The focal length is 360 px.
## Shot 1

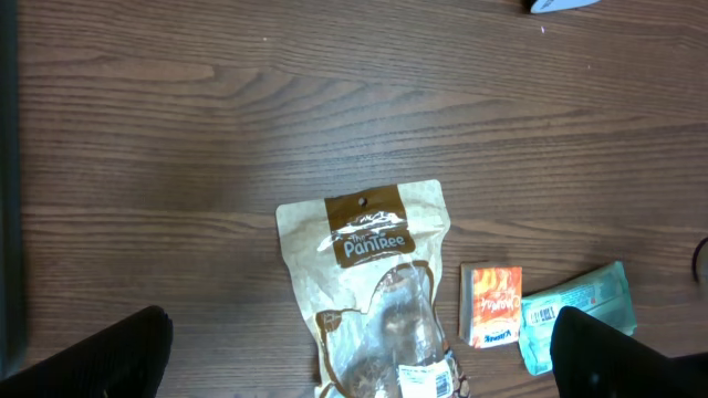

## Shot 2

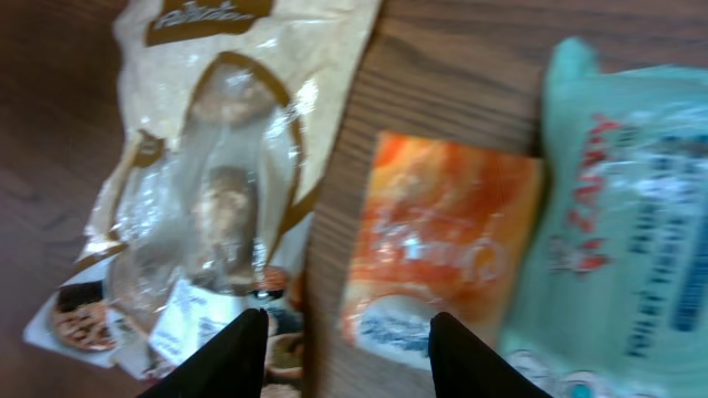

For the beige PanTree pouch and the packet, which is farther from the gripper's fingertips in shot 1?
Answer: packet
